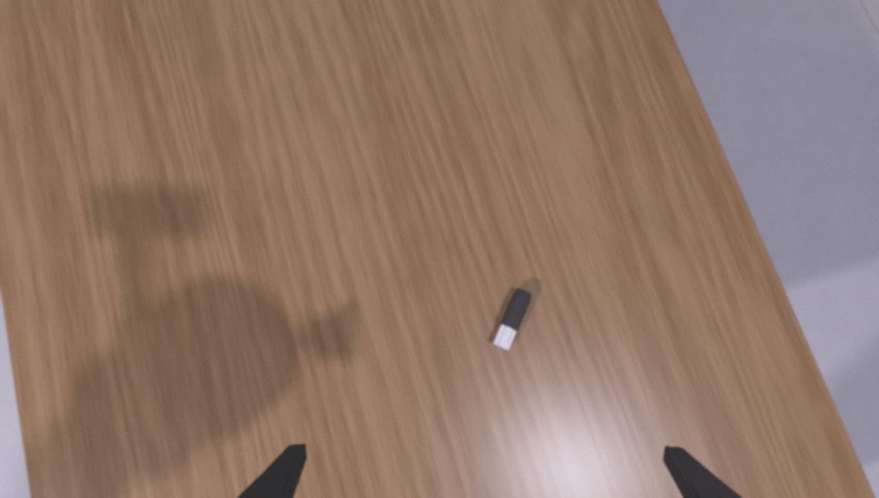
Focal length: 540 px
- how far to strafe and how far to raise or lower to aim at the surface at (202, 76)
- Left by 21 cm / up by 7 cm.
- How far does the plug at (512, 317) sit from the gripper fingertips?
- 27 cm.
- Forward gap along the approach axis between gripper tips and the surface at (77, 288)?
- 26 cm.
